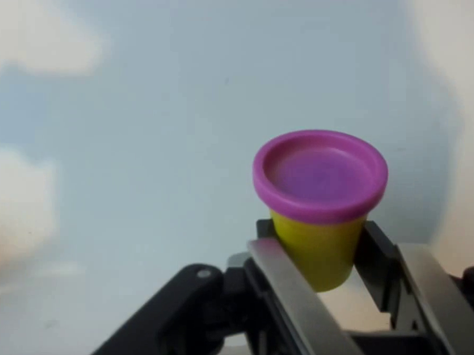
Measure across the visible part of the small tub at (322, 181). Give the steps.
Actual span ≈ 4.8 cm
Opposite edges: (297, 130), (356, 246)
Apparent span = sqrt((356 - 297)^2 + (246 - 130)^2) = 130 px
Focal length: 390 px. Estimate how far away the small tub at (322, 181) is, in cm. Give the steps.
Distance = focal length * actual span / apparent span = 390 * 4.8 / 130 = 14.4 cm
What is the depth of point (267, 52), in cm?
21.9
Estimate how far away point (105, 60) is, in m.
0.20
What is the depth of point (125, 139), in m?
0.21
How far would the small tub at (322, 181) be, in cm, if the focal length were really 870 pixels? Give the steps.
Distance = focal length * actual span / apparent span = 870 * 4.8 / 130 = 32.1 cm
